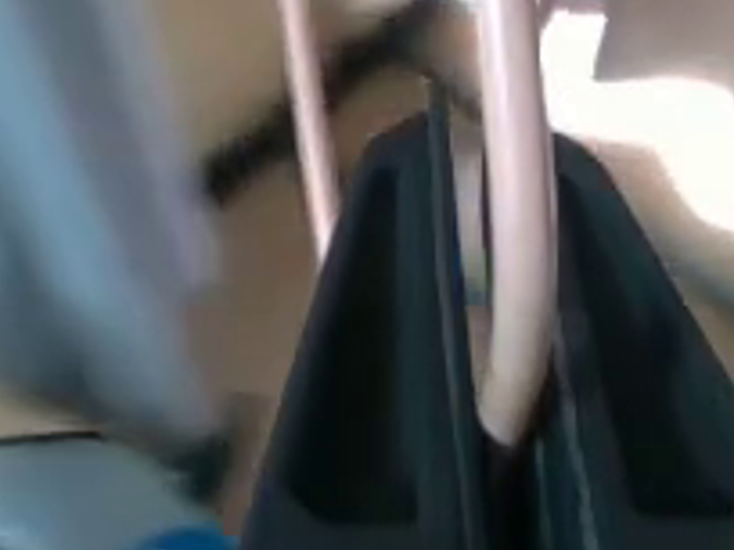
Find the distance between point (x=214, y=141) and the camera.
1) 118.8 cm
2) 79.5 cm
1)
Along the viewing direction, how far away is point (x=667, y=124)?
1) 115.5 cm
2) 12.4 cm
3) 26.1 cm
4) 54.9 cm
1)
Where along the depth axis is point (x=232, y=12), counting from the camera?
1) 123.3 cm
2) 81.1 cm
1)
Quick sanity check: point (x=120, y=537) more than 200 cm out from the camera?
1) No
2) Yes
1)
